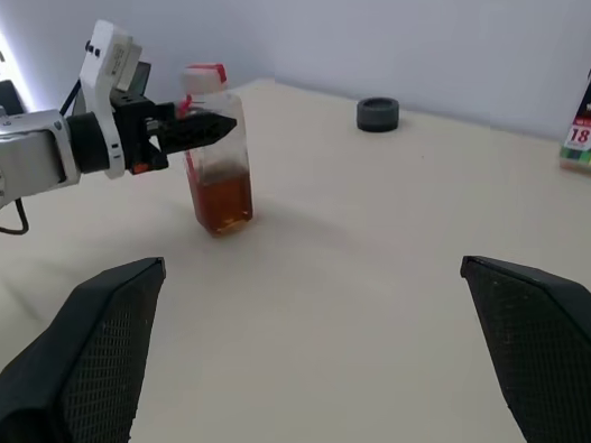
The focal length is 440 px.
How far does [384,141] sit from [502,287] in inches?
22.19

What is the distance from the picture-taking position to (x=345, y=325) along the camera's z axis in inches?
13.38

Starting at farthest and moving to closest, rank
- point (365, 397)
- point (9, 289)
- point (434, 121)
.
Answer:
point (434, 121)
point (9, 289)
point (365, 397)

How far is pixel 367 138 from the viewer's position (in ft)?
2.111

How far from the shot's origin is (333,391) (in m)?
0.291

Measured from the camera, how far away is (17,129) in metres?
0.315

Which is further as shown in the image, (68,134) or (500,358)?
(68,134)

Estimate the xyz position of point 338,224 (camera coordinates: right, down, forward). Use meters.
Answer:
(0.044, 0.004, 0.459)

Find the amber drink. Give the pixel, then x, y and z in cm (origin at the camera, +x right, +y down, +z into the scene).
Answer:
(221, 200), at (-7.2, -2.1, 42.8)

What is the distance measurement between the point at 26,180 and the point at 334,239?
274mm

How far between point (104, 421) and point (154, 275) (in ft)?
0.109

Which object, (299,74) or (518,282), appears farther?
(299,74)

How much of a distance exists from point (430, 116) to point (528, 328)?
67.0 cm

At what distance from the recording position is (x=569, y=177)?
20.63 inches

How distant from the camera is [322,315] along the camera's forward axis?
0.351 m

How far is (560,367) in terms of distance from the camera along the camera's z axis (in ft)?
0.234

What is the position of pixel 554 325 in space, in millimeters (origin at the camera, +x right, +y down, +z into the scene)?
(42, 17, 73)

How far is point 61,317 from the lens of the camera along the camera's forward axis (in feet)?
0.220
